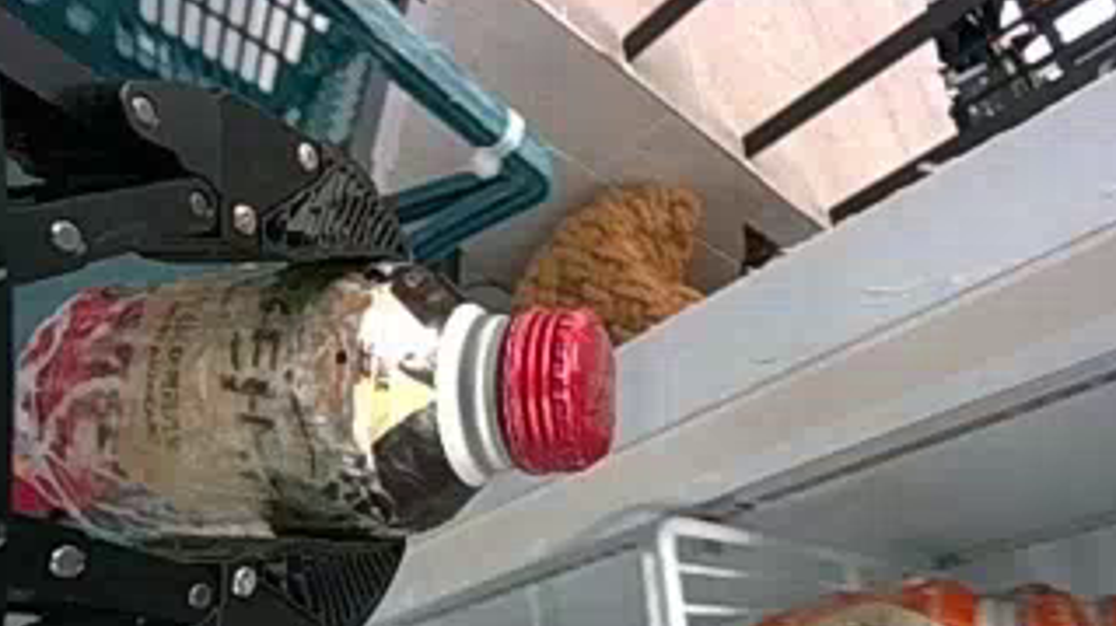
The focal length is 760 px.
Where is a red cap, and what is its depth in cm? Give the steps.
Location: (558, 347)
Endpoints: (558, 313), (558, 470)
Size in pixels = 470 − 313 = 157 px
Real size ≈ 2.8 cm
Depth = focal length × real size / size in pixels = 760 × 2.8 / 157 = 13.6 cm
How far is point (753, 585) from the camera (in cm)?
35.8
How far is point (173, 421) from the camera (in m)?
0.13
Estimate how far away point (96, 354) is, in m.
0.14
